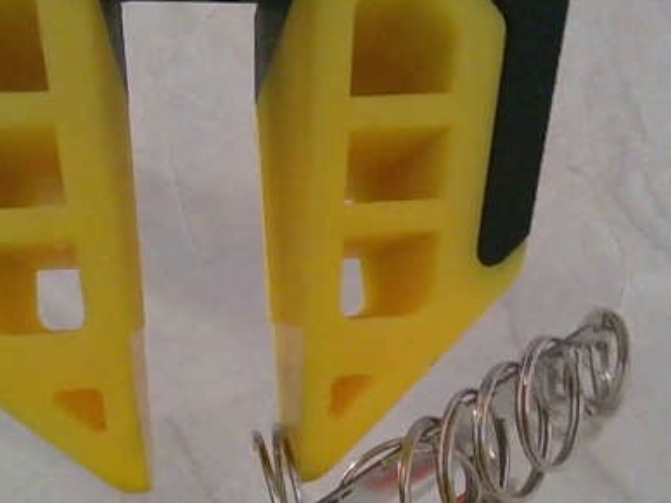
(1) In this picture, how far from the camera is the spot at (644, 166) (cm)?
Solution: I'd say 46.1 centimetres.
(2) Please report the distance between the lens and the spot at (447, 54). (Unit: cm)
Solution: About 7.1 centimetres from the camera.
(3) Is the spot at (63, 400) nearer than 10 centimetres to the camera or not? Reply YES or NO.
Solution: YES
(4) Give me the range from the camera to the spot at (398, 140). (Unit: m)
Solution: About 0.074 metres from the camera.
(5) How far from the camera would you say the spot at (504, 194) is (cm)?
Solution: Its depth is about 7.6 centimetres.
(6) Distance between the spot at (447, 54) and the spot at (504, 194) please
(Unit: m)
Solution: The distance is about 0.016 metres.
